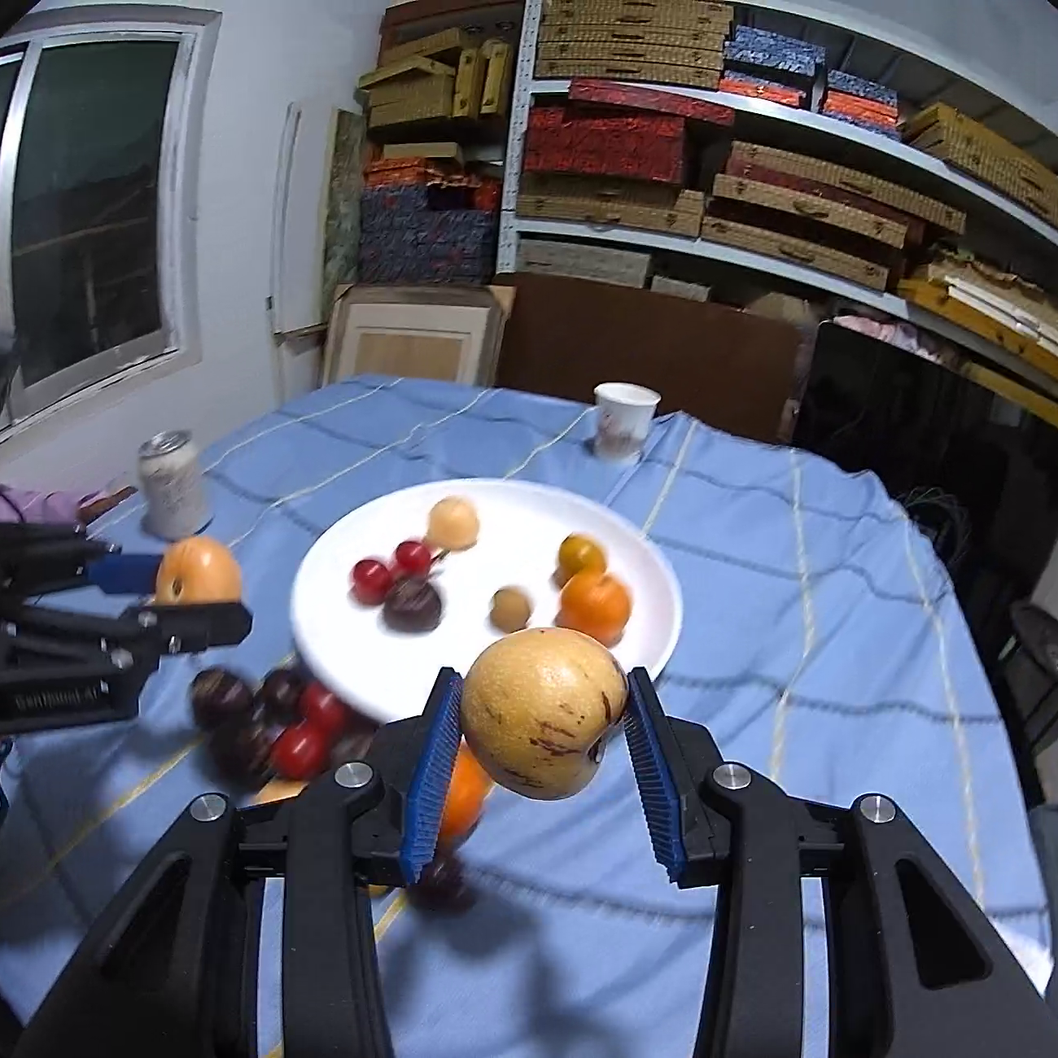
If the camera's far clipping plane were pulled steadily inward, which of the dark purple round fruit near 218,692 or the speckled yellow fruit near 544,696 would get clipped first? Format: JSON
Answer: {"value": "the dark purple round fruit"}
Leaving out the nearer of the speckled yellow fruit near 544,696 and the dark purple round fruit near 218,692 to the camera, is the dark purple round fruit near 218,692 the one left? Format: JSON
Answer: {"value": "yes"}
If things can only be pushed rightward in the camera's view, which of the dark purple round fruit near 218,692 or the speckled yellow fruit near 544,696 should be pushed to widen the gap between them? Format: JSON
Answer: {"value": "the speckled yellow fruit"}
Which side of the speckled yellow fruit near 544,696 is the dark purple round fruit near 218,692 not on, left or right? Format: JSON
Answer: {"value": "right"}
